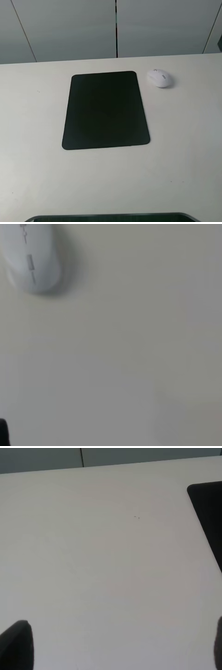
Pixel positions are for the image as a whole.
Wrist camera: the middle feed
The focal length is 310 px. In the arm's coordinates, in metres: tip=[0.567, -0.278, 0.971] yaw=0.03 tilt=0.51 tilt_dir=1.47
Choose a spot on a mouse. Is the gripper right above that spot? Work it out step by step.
Mouse: at (29, 259)
Where the gripper would land: (101, 394)
Error right in the picture ~ -0.083 m
Error up in the picture ~ 0.152 m
Picture right, in the arm's axes = (cos(yaw), sin(yaw)) = (cos(0.03), sin(0.03)) = (1.000, 0.030)
Picture up, in the arm's axes = (-sin(yaw), cos(yaw)) = (-0.030, 1.000)
Move = error right * picture right + error up * picture up = -0.083 * (1.000, 0.030) + 0.152 * (-0.030, 1.000) = (-0.088, 0.150) m
Target = tip + move = (0.567, -0.278) + (-0.088, 0.150) = (0.479, -0.128) m
Length of the move = sqrt((-0.088)**2 + 0.150**2) = 0.174 m
Lined up (within 0.02 m)? 0.174 >= 0.02, so no
